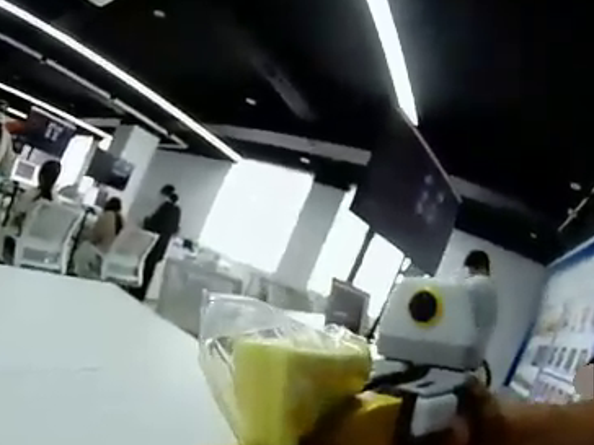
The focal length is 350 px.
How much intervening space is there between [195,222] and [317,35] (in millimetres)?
3576

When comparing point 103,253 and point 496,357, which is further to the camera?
point 496,357

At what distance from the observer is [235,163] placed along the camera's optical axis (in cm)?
541.5

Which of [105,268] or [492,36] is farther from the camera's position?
[105,268]

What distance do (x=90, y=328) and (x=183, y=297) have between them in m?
0.78

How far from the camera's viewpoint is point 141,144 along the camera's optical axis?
5384 mm

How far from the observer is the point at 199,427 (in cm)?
49.7

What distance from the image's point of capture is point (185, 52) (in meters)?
3.15

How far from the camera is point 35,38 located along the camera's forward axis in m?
3.13

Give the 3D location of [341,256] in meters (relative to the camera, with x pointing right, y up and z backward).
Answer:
(0.592, -0.445, -4.518)

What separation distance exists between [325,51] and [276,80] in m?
0.74

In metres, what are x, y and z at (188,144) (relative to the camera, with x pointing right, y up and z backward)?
(-1.764, 1.343, -5.457)

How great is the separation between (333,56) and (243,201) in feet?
9.74

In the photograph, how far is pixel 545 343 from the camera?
2484 mm

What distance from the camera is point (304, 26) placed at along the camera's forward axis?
240.0 cm

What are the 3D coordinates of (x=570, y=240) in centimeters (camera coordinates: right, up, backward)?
(306.3, -3.8, -297.9)

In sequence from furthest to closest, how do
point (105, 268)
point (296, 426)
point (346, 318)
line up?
point (105, 268), point (346, 318), point (296, 426)

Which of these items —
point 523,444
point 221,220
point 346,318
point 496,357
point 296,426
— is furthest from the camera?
point 221,220

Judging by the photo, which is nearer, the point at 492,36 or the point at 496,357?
the point at 492,36

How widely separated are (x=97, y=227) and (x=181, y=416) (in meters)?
2.80

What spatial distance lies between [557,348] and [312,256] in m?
3.24

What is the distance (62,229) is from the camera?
6.938 feet

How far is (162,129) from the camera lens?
17.562 feet
